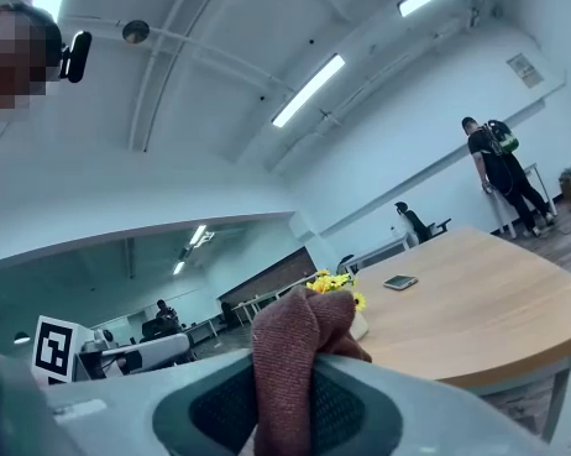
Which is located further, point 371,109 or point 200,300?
point 200,300

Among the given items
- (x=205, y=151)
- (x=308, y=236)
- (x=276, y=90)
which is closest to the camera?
(x=276, y=90)

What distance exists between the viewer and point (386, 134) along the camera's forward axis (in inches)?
113.06

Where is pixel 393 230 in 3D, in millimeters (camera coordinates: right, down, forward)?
(1466, 3, 2346)

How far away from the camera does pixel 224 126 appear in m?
2.805

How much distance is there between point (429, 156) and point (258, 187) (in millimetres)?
2984

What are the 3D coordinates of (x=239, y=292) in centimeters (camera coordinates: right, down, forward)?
(-155.1, 211.6, 583.5)

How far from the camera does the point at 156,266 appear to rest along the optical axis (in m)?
5.377

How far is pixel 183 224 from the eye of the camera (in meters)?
2.272

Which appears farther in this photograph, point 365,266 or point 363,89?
point 365,266

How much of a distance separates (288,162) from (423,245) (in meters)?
3.425

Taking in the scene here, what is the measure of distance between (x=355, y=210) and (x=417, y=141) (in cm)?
160.5

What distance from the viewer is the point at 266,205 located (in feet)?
11.286

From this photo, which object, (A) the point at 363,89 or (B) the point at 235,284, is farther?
(B) the point at 235,284

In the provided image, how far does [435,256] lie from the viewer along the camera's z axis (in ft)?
2.266

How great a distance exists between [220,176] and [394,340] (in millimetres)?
3204

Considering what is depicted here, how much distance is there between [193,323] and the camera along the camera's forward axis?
4929 mm

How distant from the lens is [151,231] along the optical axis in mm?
2010

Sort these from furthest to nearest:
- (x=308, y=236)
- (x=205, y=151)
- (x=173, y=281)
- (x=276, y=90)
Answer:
(x=173, y=281) → (x=308, y=236) → (x=205, y=151) → (x=276, y=90)

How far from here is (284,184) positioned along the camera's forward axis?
4.201 metres

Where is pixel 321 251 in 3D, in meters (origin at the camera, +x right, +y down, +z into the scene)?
(0.775, 0.490, 3.884)

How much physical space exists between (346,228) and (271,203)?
157.0 centimetres

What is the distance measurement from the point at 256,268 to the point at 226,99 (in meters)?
4.227
